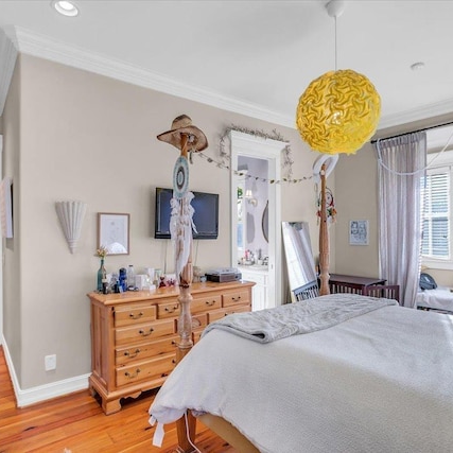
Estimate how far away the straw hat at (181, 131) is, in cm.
204.1
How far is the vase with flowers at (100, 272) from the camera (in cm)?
276.2
